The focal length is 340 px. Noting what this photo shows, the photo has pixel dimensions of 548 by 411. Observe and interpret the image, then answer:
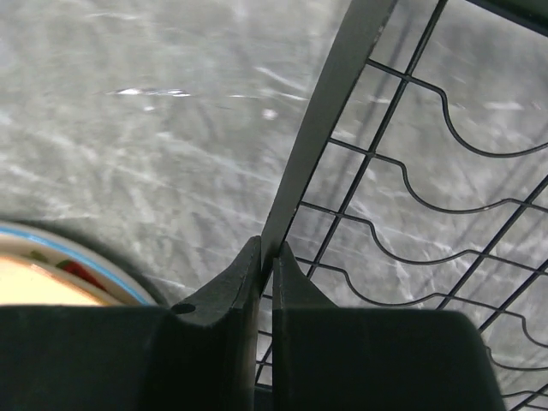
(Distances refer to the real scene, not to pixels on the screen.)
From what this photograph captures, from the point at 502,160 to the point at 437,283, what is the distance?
0.095 metres

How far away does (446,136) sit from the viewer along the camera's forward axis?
6.84 inches

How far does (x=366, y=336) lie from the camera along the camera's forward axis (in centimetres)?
3.1

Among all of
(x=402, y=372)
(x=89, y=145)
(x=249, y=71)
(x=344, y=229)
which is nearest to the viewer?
(x=402, y=372)

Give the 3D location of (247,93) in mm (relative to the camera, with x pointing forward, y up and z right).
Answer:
(165, 54, -16)

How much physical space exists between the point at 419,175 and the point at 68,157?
0.643 feet

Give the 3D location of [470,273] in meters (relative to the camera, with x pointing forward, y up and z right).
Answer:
(0.226, -0.047, 0.128)

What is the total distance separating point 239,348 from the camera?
0.209 feet

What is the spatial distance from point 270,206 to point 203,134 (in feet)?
0.186

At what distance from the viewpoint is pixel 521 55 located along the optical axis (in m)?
0.152

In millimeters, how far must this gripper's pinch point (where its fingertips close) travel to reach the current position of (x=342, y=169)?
65

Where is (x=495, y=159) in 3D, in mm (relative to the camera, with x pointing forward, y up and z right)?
(180, 24, 116)

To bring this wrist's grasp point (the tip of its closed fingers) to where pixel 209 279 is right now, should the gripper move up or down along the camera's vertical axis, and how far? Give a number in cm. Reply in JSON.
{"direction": "down", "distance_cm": 3.5}

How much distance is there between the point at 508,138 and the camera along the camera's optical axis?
0.568 feet

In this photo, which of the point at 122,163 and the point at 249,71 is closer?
the point at 249,71

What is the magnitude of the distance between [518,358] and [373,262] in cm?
17.2

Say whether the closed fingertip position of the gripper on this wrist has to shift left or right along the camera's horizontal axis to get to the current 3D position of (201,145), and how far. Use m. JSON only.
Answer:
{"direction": "left", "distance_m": 0.037}

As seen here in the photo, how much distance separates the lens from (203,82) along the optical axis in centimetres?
16.2

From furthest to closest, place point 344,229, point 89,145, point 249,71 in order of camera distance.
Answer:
point 344,229, point 89,145, point 249,71

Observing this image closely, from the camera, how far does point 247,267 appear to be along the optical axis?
10.4 centimetres

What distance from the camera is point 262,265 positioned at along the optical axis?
118mm

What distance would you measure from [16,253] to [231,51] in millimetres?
167

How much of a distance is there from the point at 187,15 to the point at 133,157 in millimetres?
79

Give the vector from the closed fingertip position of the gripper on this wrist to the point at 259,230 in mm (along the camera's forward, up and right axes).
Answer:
(61, 2, -8)

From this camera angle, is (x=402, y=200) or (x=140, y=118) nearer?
(x=140, y=118)

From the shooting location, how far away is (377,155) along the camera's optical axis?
18.1 cm

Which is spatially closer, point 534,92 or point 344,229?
point 534,92
